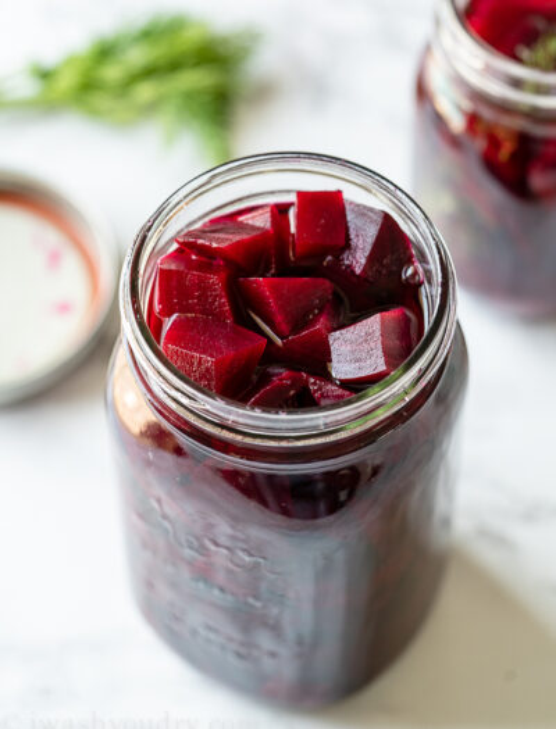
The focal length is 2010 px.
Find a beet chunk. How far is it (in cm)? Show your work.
Location: (373, 260)
Opposite edges: (369, 207), (377, 303)
Span in pixels = √((377 - 369)² + (303 - 207)²) = 96 px
True span ≈ 2.5 cm
Distance = focal length × true span / span in pixels = 2010 × 2.5 / 96 = 52.3 cm
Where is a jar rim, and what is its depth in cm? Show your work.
Location: (306, 418)
Opposite edges: (125, 340), (453, 296)
Span in pixels = √((453 - 125)² + (340 - 296)²) = 331 px
True span ≈ 8.2 cm
Distance = focal length × true span / span in pixels = 2010 × 8.2 / 331 = 49.8 cm
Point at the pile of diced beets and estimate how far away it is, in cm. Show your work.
Location: (289, 300)
Opposite edges: (148, 320), (420, 286)
Span in pixels = √((420 - 148)² + (320 - 286)²) = 274 px
True span ≈ 7.1 cm
Distance = focal length × true span / span in pixels = 2010 × 7.1 / 274 = 52.1 cm
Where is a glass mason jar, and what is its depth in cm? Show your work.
Location: (288, 486)
Opposite edges: (284, 153), (292, 703)
Span in pixels = √((292 - 284)² + (703 - 153)²) = 550 px
True span ≈ 14.7 cm
Distance = focal length × true span / span in pixels = 2010 × 14.7 / 550 = 53.7 cm
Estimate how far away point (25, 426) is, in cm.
68.0
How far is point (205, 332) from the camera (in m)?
0.51
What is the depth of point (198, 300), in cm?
51.6
